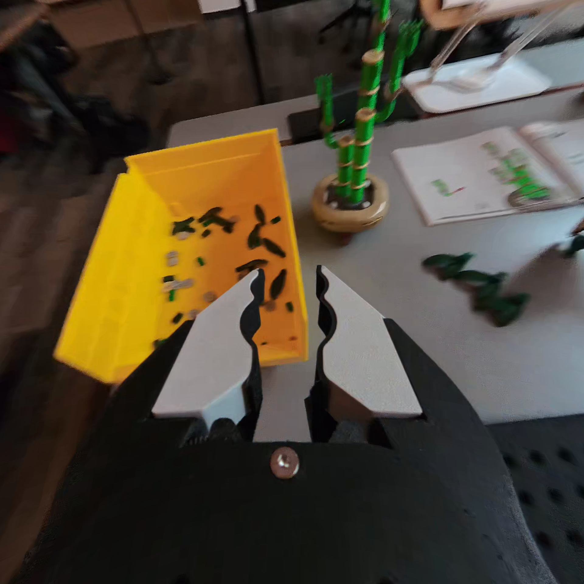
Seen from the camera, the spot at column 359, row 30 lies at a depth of 2360 millimeters.
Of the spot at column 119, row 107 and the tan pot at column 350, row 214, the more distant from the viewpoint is the spot at column 119, row 107.
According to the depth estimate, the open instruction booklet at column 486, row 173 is 375 millimeters from the camera.
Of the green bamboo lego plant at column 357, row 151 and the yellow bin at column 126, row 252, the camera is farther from the yellow bin.
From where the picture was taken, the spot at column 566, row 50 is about 518 millimeters away.
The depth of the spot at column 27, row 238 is 1555 millimeters.
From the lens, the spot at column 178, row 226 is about 395 millimeters away.
